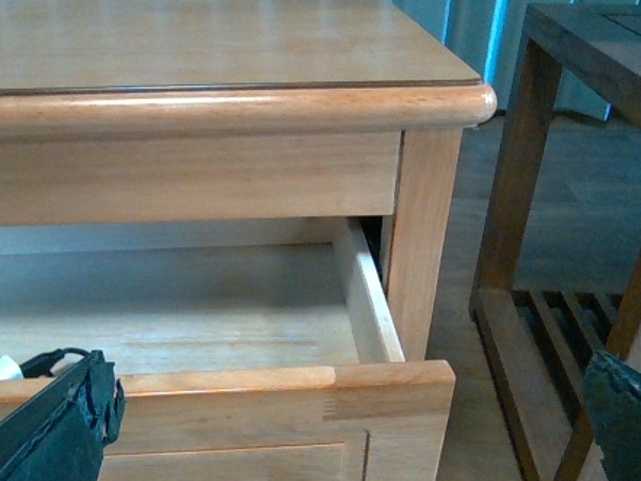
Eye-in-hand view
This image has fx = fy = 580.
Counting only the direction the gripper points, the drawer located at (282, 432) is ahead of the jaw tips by 121 millimeters.
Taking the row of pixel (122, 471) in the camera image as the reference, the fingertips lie above it.
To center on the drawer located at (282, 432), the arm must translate left.
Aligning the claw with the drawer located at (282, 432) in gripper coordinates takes 11 millimeters to the left and 156 millimeters down.
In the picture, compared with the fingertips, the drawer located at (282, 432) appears lower.
